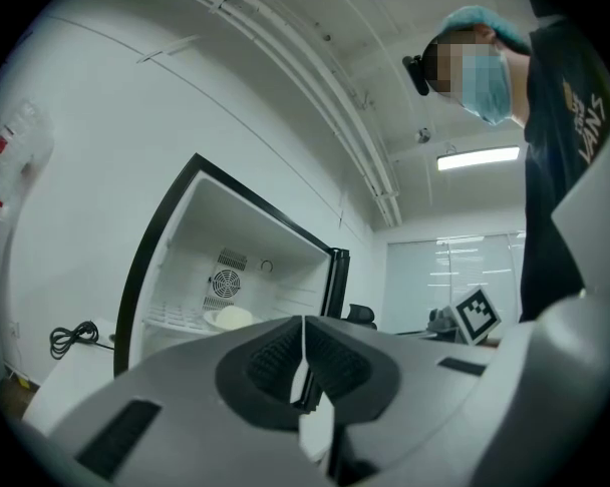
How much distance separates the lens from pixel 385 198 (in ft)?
7.002

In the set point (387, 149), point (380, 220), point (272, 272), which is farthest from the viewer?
point (380, 220)

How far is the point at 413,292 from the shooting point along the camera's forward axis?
6.924ft

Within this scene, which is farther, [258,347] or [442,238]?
[442,238]

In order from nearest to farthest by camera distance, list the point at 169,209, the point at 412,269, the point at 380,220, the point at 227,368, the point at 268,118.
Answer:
1. the point at 227,368
2. the point at 169,209
3. the point at 268,118
4. the point at 412,269
5. the point at 380,220

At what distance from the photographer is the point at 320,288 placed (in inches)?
16.01

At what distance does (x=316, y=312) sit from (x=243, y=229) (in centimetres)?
28.3

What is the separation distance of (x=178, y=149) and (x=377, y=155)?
1860 millimetres

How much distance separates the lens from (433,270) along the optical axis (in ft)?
6.624

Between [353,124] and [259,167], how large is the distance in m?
1.099

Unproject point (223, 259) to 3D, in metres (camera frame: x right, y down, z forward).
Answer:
(-0.234, 0.045, 0.403)

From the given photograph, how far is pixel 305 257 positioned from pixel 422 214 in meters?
2.980

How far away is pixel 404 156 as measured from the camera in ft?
6.264

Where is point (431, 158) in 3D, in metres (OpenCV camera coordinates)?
(1.868, -1.246, 1.663)

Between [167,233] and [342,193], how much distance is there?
2095mm

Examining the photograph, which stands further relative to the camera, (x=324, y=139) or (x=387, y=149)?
(x=387, y=149)

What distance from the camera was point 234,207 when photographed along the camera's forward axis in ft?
0.880

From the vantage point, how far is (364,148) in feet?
5.058

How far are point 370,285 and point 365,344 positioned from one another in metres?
2.897

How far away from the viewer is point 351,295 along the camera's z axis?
2069 millimetres

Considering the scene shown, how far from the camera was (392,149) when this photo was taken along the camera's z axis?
192.7 cm

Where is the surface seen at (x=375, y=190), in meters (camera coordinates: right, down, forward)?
(1.023, -0.763, 2.010)
